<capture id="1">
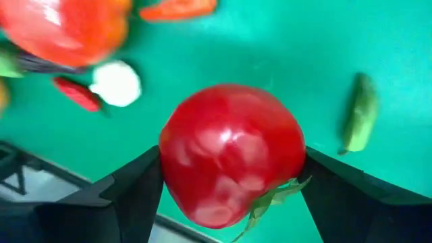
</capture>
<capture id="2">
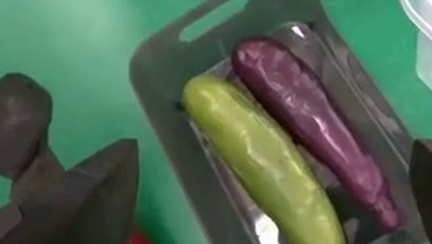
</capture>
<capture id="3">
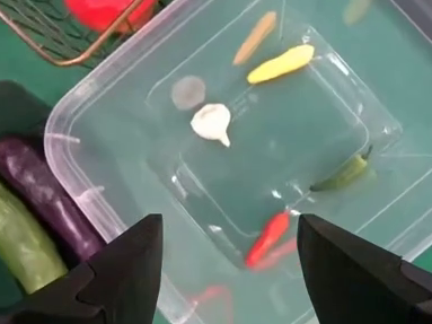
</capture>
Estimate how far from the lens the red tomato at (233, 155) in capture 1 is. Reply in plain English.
It's about 3.1 inches away.

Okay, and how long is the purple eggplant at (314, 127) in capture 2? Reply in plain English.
I'd say 6.3 inches.

